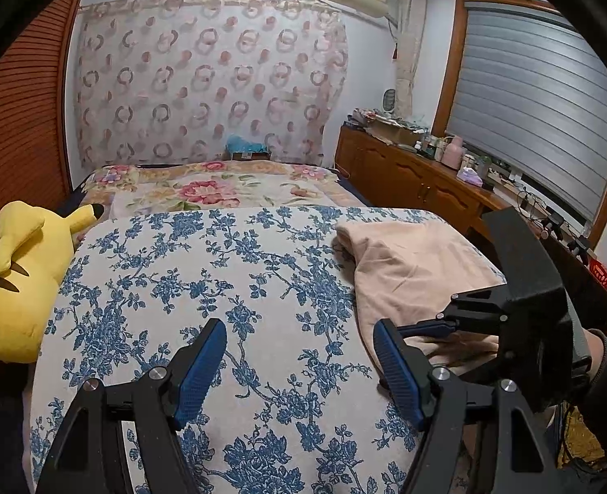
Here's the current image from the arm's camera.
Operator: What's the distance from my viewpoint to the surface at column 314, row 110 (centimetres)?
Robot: The surface at column 314, row 110 sits about 193.6 cm away.
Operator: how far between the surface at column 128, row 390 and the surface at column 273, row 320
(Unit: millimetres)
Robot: Just about 159 mm.
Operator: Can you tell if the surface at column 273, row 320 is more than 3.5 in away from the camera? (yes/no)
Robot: yes
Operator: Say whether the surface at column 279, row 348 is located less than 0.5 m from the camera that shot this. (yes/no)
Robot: yes
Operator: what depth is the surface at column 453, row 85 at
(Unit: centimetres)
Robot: 141.5 cm from the camera.
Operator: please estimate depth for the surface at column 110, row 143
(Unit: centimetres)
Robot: 140.4 cm, roughly.
